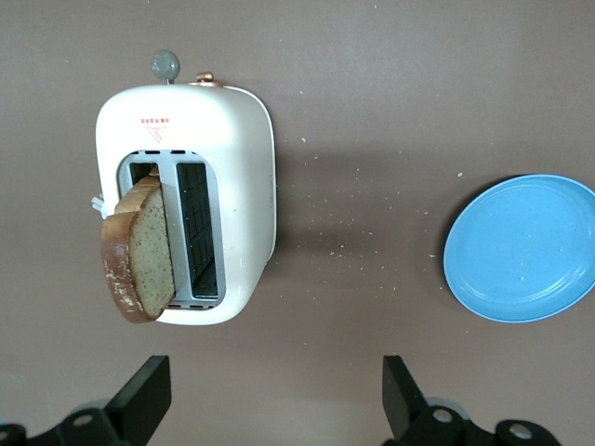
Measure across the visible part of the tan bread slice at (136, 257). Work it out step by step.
Actual span ≈ 10.1 cm
Edge pixels: (128, 193), (145, 321)
Span in the image = √((145 - 128)² + (321 - 193)²) = 129 px
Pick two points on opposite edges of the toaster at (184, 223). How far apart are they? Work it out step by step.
Actual span ≈ 21.6 cm
Edge pixels: (184, 84), (184, 323)
Span in the image = 323 - 84 = 239 px
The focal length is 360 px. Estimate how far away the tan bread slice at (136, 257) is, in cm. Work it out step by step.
Depth = focal length × actual span / span in the image = 360 × 10.1 / 129 = 28.2 cm
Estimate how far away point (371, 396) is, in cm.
56.4
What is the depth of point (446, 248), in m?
0.451
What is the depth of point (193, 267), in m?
0.353
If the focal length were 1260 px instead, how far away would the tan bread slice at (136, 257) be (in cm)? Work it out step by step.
Depth = focal length × actual span / span in the image = 1260 × 10.1 / 129 = 98.7 cm
